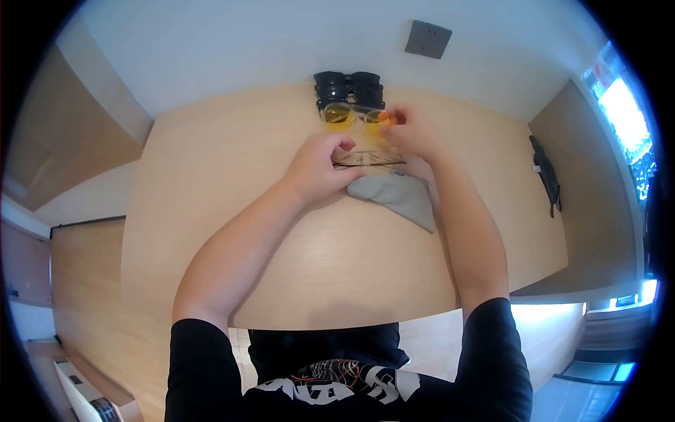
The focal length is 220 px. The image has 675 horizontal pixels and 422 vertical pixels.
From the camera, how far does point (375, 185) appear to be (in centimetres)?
33.7

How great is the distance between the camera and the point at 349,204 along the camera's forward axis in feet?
1.133

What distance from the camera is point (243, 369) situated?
90.7cm

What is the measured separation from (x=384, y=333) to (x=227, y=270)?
0.436m

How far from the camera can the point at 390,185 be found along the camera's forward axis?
13.26 inches

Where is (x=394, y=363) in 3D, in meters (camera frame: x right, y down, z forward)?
(0.164, 0.359, 0.459)

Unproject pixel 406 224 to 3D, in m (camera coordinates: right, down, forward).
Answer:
(0.122, 0.000, 0.341)

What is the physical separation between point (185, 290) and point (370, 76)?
53.1 cm

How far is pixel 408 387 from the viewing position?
197 millimetres

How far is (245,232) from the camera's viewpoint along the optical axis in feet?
0.892

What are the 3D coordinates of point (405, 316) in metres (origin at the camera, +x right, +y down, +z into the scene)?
(0.118, 0.147, 0.308)

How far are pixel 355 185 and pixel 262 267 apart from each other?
0.187m

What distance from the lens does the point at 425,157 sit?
29.0 cm

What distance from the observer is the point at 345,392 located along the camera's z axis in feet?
0.736

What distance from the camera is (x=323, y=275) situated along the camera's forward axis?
1.029 ft

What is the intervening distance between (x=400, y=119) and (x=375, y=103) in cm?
8.7
